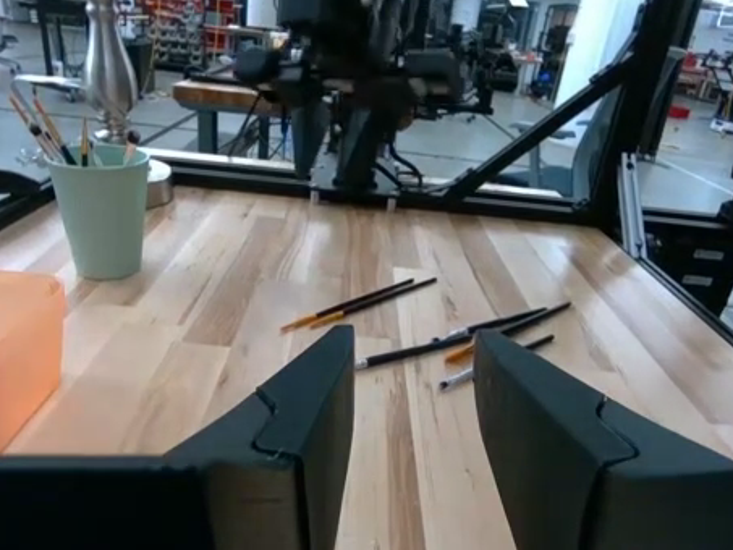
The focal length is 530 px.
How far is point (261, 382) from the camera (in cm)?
37.2
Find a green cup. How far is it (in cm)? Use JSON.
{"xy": [101, 191], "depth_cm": 43.4}
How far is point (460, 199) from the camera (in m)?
0.78
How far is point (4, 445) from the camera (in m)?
0.29
